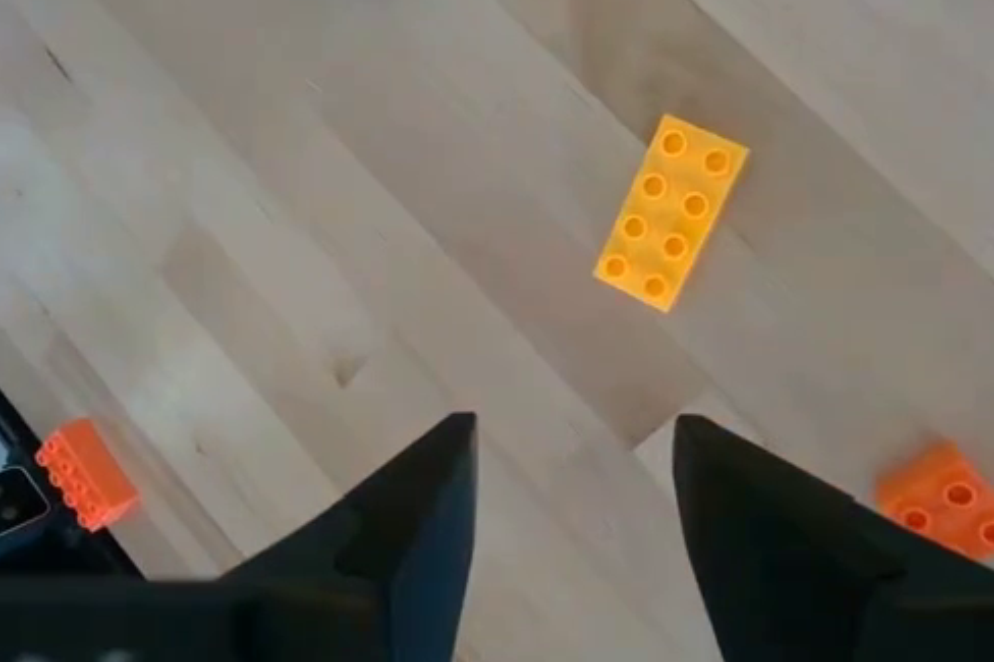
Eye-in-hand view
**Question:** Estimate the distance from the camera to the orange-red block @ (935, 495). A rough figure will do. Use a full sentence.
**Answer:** The distance from the camera to the orange-red block @ (935, 495) is 9 inches.

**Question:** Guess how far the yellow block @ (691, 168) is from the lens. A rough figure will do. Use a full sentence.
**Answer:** Relative to the camera, the yellow block @ (691, 168) sits at a depth of 9 inches.

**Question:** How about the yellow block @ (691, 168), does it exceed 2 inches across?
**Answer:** no

